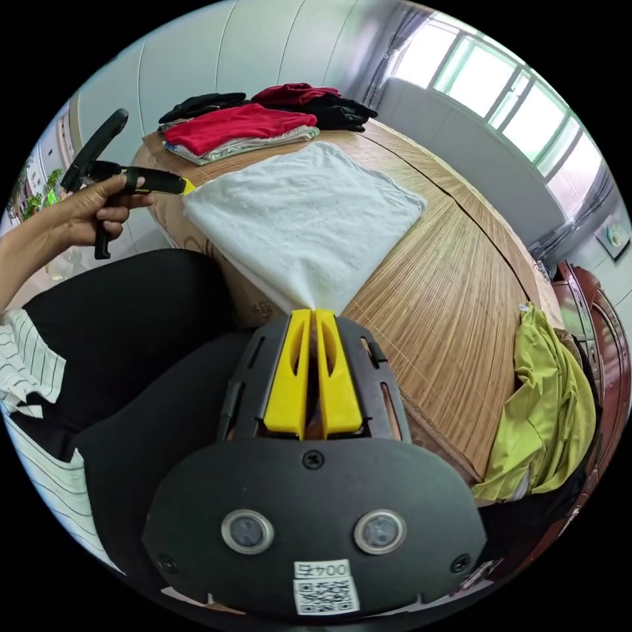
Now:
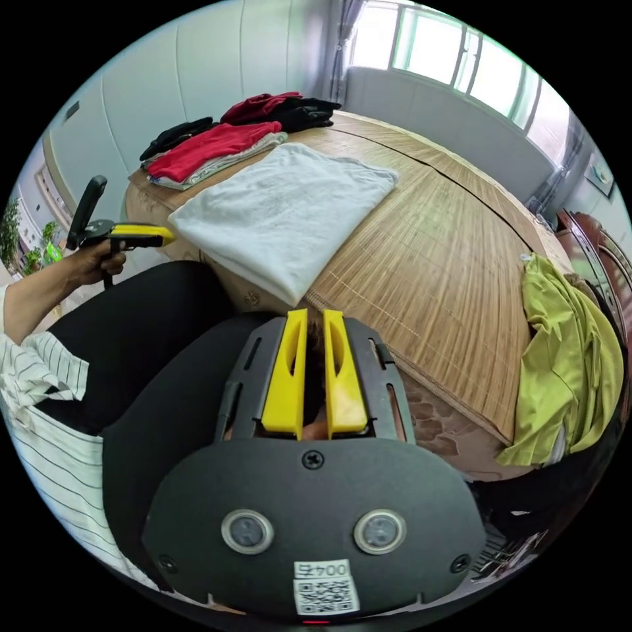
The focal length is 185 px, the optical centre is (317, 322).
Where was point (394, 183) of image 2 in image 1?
[421, 212]
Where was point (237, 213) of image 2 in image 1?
[260, 208]
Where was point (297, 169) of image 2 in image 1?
[330, 173]
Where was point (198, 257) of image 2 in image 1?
[205, 249]
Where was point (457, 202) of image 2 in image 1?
[472, 241]
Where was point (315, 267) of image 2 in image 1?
[344, 296]
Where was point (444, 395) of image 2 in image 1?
[437, 437]
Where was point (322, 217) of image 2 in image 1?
[354, 237]
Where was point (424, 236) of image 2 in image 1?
[442, 274]
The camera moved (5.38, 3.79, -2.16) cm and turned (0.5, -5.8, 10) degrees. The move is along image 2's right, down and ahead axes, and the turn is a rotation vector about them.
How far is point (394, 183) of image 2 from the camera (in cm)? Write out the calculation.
Same point in image 1: (421, 212)
Lens distortion: too large to triangulate
Estimated depth ≈ 39.1 cm
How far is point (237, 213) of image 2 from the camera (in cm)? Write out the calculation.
Same point in image 1: (260, 208)
Lens distortion: too large to triangulate
Estimated depth ≈ 29.0 cm
